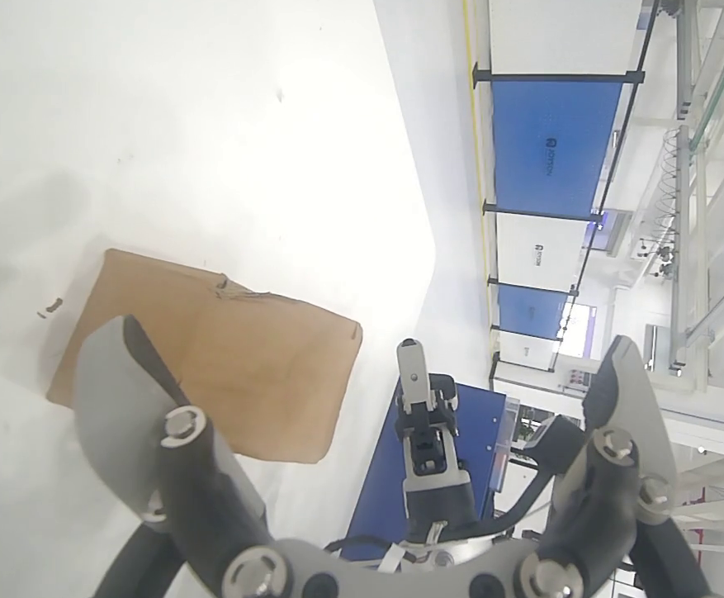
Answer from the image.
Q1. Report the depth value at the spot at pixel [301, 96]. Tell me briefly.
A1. The spot at pixel [301, 96] is at a depth of 33.3 centimeters.

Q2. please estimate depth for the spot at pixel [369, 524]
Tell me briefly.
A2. The spot at pixel [369, 524] lies at roughly 59.7 centimeters from the camera.

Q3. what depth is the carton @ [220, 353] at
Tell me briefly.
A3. Seen from the camera, the carton @ [220, 353] lies at a depth of 17.4 centimeters.

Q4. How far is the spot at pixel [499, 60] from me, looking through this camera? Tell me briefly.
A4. The spot at pixel [499, 60] has a depth from the camera of 289.7 centimeters.

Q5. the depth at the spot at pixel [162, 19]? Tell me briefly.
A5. The range from the camera to the spot at pixel [162, 19] is 22.0 centimeters.

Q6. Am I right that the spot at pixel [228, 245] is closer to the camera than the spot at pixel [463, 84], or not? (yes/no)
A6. Yes

